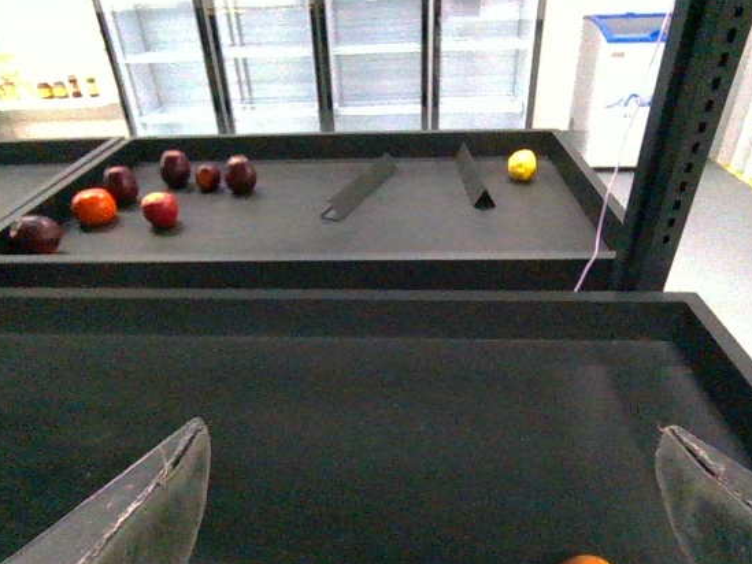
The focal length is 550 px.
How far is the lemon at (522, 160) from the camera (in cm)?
131.0
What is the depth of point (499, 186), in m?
1.277
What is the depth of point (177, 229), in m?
1.127
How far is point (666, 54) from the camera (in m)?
0.622
